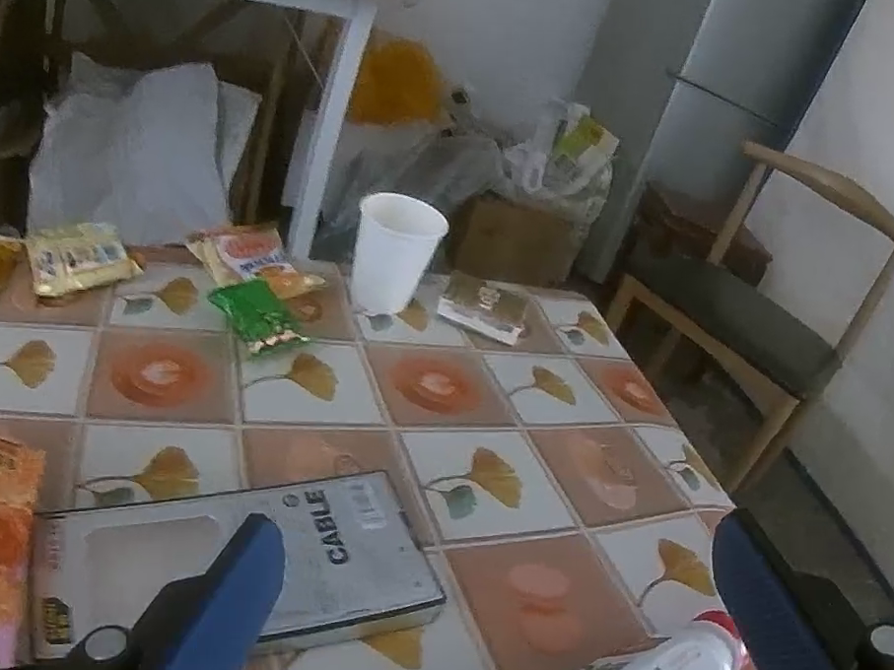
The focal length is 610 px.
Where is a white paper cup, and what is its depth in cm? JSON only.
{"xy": [396, 252], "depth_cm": 46.2}
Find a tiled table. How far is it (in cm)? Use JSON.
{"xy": [340, 425], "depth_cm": 37.2}
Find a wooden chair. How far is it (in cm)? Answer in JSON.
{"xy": [754, 316], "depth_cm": 107.1}
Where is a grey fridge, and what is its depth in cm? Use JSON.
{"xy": [734, 31], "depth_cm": 153.1}
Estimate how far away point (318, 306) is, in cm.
47.6
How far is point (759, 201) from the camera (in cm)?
176.0
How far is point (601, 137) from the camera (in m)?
1.768
